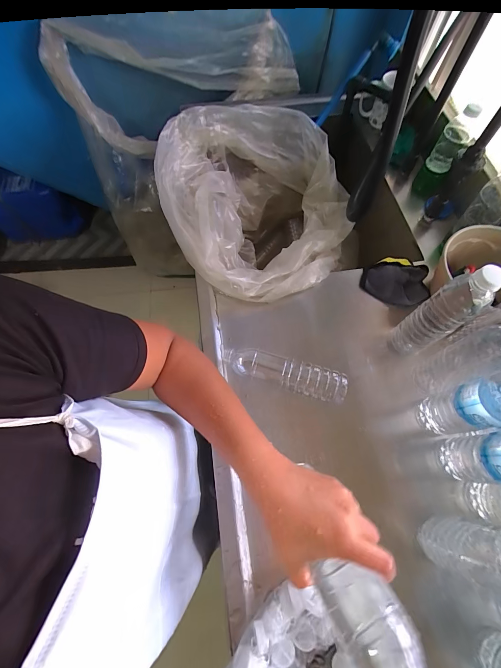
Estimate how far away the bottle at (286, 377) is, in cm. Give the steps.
Edges: (223, 355), (347, 391)
Actual span ≈ 21.7 cm
Span in the image = √((347 - 223)² + (391 - 355)²) = 129 px
Focal length ≈ 290 px
Distance from the camera = focal length × actual span / span in the image = 290 × 21.7 / 129 = 48.8 cm
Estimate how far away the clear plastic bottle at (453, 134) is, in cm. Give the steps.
Edges: (476, 102), (435, 173)
Actual span ≈ 17.0 cm
Span in the image = √((476 - 435)² + (173 - 102)²) = 82 px
Distance from the camera = focal length × actual span / span in the image = 290 × 17.0 / 82 = 60.1 cm
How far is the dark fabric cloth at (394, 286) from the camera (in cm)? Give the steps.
Edges: (359, 285), (426, 286)
Actual span ≈ 13.5 cm
Span in the image = √((426 - 359)² + (286 - 285)²) = 67 px
Distance from the camera = focal length × actual span / span in the image = 290 × 13.5 / 67 = 58.4 cm
